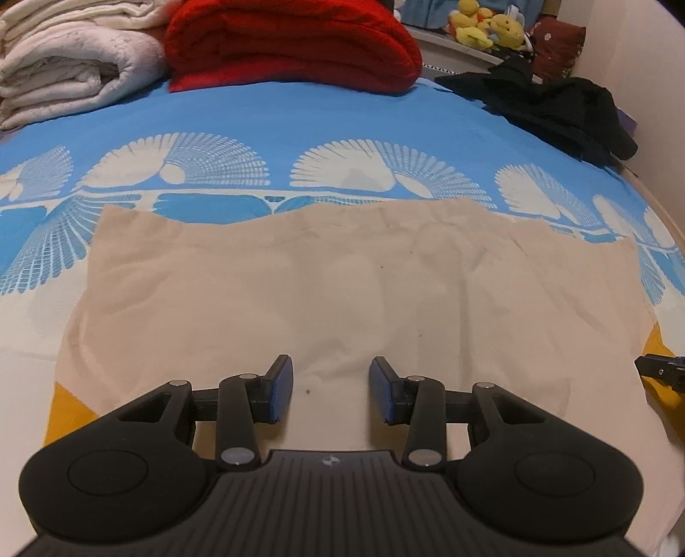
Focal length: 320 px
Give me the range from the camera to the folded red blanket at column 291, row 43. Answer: approx. 50.4 centimeters
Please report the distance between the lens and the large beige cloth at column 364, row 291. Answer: approx. 17.5 centimeters
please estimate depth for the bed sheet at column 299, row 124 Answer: approx. 45.0 centimeters
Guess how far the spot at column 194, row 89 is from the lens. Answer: approx. 53.6 centimeters
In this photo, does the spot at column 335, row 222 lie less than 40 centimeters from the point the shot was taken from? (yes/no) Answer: yes
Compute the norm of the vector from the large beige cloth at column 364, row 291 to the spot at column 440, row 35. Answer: approx. 160.1 centimeters
